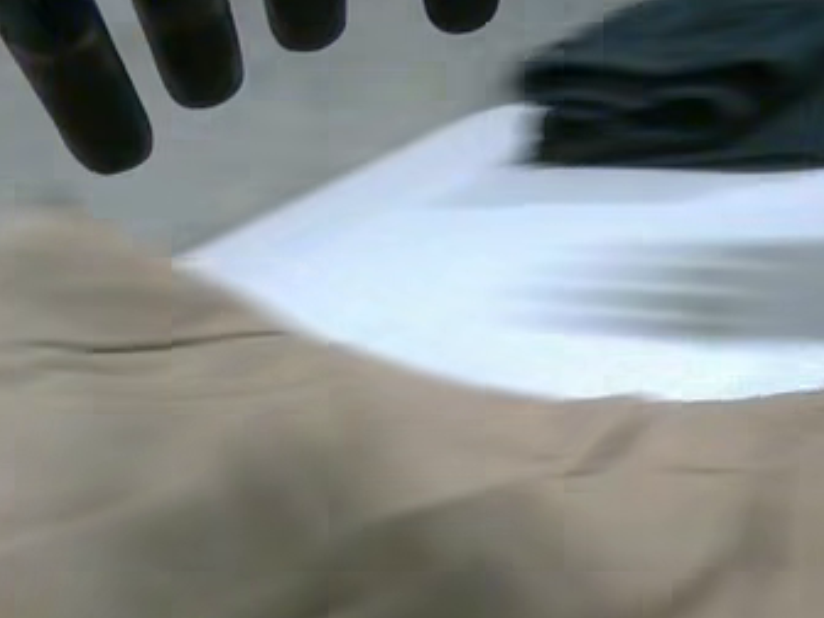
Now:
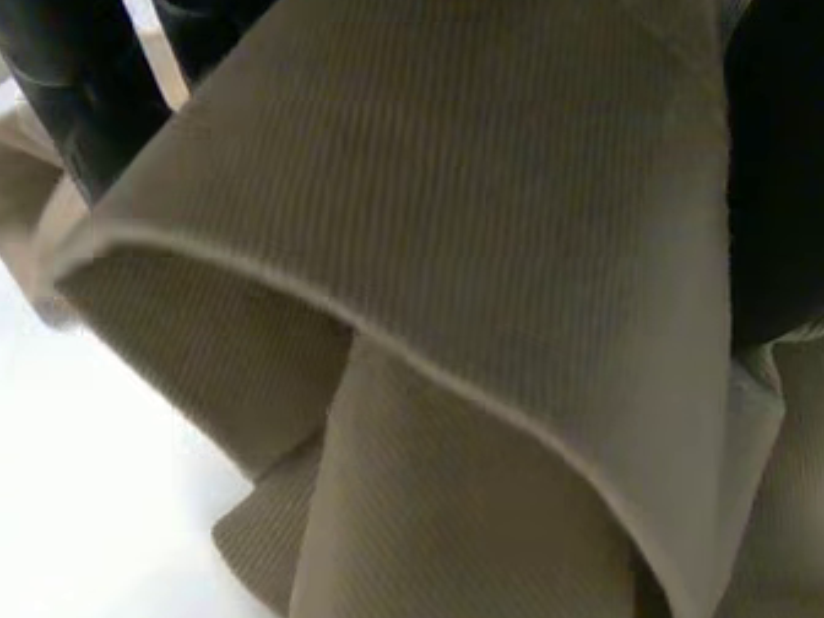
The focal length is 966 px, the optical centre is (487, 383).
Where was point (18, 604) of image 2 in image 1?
out of view
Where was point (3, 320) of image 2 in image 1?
out of view
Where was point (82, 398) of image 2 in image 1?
out of view
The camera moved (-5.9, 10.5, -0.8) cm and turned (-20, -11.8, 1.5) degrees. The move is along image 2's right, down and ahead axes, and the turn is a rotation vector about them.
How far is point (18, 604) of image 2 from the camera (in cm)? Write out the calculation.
Match in image 1: out of view, so can't triangulate
Depth by eye ≈ 21.0 cm
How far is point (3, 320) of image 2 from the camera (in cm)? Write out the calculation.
Match in image 1: out of view, so can't triangulate
Depth by eye ≈ 32.0 cm
